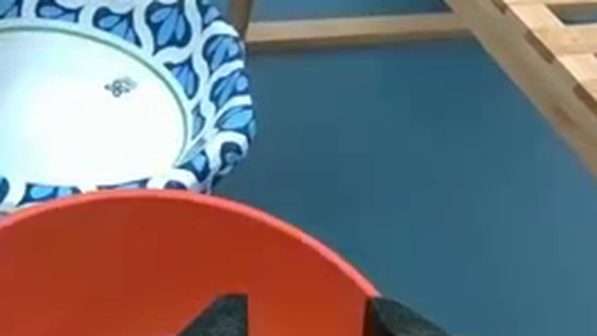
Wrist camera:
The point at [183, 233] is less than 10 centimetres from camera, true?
no
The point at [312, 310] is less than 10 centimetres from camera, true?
no
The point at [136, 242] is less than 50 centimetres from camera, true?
yes
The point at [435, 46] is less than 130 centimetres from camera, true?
yes
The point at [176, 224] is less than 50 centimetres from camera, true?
yes
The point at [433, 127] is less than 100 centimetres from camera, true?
yes
